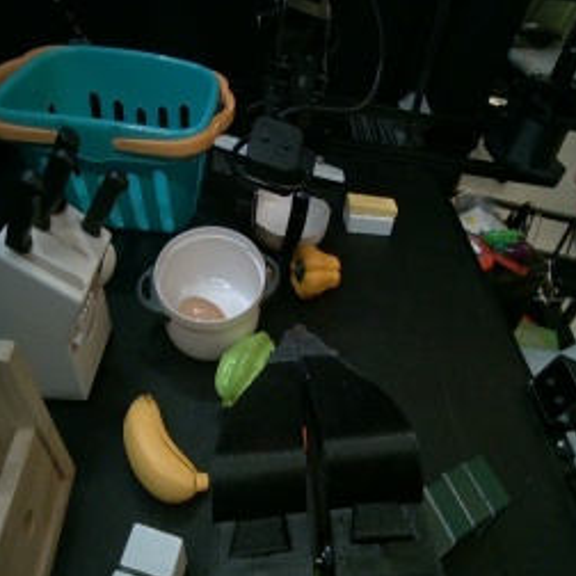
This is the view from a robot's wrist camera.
Give me the depth of the banana at (156, 451).
About 272 millimetres from the camera.
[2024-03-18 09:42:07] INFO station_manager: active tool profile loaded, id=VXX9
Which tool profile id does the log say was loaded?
The log says the loaded tool profile id was VXX9.
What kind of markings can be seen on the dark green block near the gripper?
It has thin, pale lines running across it.
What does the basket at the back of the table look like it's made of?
It seems to be made of plastic.
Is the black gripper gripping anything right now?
No, its black fingers don't appear to be holding anything, though a green item is right beside the left one.
